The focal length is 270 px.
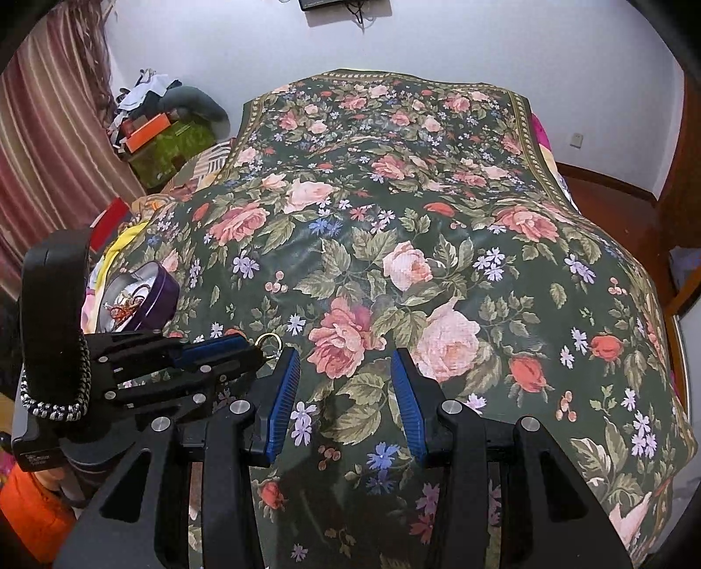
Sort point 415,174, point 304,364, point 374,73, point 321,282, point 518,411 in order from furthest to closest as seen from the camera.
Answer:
1. point 374,73
2. point 415,174
3. point 321,282
4. point 304,364
5. point 518,411

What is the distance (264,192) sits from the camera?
26.5 centimetres

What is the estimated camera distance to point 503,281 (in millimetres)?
134

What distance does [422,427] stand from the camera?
6.8cm

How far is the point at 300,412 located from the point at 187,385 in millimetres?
69

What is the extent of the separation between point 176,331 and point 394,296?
0.623 ft

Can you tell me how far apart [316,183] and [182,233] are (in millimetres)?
172

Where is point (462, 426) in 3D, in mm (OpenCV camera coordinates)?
(34, 38, 64)

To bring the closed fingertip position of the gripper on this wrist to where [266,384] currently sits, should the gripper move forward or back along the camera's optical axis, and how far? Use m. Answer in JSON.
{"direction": "back", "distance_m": 0.042}

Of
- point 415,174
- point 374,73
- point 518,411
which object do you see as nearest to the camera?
point 518,411

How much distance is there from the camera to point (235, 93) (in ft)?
3.952

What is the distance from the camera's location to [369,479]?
0.098 m

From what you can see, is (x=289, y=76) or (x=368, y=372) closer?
(x=368, y=372)

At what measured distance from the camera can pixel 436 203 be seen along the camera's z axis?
212 millimetres

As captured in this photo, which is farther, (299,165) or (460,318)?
(299,165)

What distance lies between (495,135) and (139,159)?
176.2 centimetres

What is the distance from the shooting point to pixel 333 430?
0.433 ft

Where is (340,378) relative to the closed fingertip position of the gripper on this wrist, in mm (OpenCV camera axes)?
(-2, 16, 24)

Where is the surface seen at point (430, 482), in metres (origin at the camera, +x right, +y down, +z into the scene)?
(0.036, 0.077, 0.084)

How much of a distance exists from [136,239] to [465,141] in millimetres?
633

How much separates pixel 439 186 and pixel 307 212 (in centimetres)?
19.9

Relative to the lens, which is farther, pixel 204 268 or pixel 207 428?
pixel 204 268

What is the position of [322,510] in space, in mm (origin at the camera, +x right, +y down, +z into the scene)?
(-9, 106, 98)

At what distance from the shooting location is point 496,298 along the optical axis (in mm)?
130

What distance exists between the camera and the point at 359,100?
1.803 ft

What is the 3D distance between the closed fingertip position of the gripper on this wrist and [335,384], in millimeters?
31

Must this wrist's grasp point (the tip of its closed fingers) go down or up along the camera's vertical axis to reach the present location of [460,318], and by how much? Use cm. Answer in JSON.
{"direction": "up", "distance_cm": 2.1}
